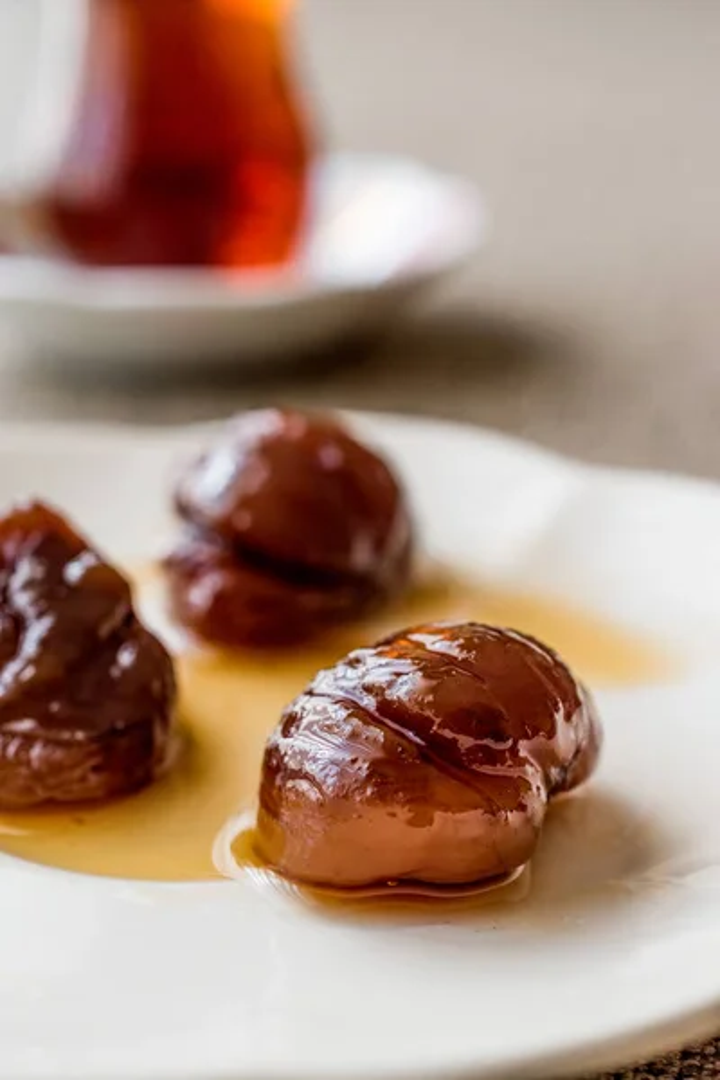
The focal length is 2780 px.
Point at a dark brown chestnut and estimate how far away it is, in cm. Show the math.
Position in the image: (425, 760)
Edge pixels: (256, 832), (584, 692)
Size in the image = sqrt((584 - 256)^2 + (832 - 692)^2) = 357 px
True size ≈ 3.1 cm
Depth = focal length * true size / size in the image = 2780 * 3.1 / 357 = 24.1 cm
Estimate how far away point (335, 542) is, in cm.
30.6
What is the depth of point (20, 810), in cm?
26.0
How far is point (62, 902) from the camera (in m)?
0.235
